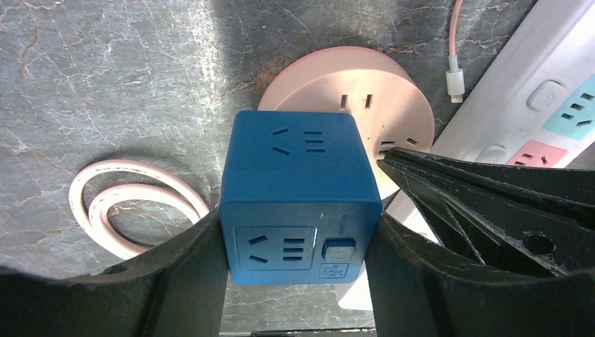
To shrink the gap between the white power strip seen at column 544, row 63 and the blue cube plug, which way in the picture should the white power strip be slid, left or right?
Left
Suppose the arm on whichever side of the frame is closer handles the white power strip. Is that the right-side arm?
Yes
